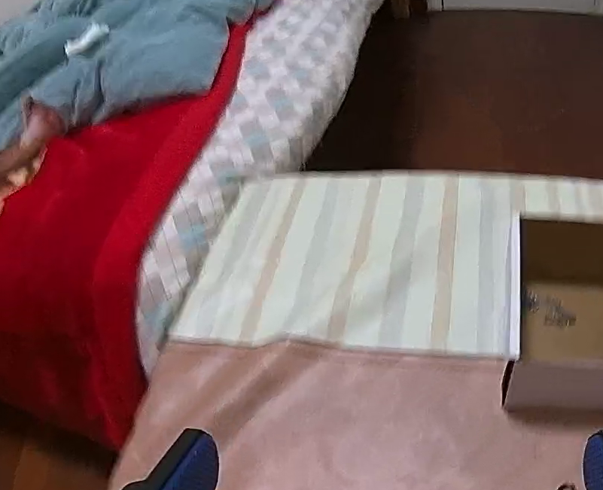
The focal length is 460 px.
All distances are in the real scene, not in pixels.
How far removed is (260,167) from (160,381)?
27.9 centimetres

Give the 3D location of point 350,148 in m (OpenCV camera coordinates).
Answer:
(0.133, -0.277, 1.302)

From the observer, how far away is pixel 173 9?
70.3cm

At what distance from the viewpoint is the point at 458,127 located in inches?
49.87

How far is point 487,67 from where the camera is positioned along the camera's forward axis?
150.8cm

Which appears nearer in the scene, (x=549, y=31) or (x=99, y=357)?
(x=99, y=357)

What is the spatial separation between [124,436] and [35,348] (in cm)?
15.2

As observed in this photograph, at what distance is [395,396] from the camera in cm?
30.4

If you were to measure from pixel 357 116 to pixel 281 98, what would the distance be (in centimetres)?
83.9

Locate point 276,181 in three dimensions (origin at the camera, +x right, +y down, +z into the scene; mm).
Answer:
(-29, -71, 515)

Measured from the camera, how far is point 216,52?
674 mm

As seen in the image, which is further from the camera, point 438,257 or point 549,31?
point 549,31

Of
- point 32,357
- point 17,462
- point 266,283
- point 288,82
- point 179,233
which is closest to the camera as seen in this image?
point 266,283

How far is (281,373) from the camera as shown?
0.337 meters

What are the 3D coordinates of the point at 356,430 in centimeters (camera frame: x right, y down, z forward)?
(3.5, 12.6, 29.4)

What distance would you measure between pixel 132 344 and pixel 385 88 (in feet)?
4.437

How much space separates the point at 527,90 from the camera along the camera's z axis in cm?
135.3

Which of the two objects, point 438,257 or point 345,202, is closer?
point 438,257

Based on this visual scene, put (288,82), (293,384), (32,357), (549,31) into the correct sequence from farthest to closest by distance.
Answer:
(549,31) → (288,82) → (32,357) → (293,384)

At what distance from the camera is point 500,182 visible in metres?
0.425

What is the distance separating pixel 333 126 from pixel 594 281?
1167 mm

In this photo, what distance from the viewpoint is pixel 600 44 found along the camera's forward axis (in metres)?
1.543

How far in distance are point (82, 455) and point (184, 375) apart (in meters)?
0.698
